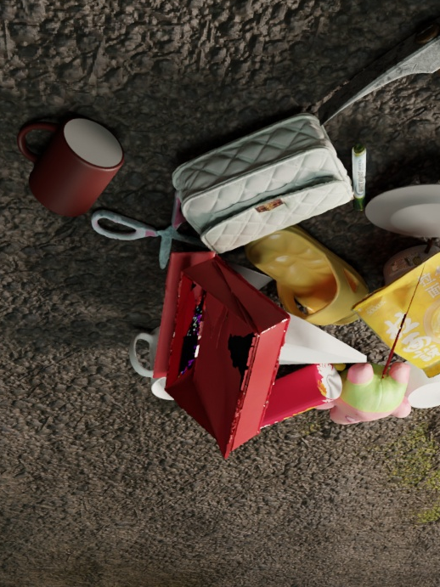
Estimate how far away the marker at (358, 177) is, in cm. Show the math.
Edges: (359, 144), (358, 211)
Real size parallel to the image plane ≈ 8.1 cm
Apparent size = sqrt((359 - 358)^2 + (211 - 144)^2) = 67 px
Focal length ≈ 780 px
Distance = focal length * real size / apparent size = 780 * 8.1 / 67 = 94.3 cm
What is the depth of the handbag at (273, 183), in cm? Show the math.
Edges: (183, 216), (336, 152)
Real size parallel to the image plane ≈ 19.5 cm
Apparent size = sqrt((336 - 183)^2 + (216 - 152)^2) = 166 px
Distance = focal length * real size / apparent size = 780 * 19.5 / 166 = 91.6 cm
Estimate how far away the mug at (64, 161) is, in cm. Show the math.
Edges: (21, 152), (123, 152)
Real size parallel to the image plane ≈ 11.1 cm
Apparent size = 123 - 21 = 102 px
Distance = focal length * real size / apparent size = 780 * 11.1 / 102 = 84.9 cm
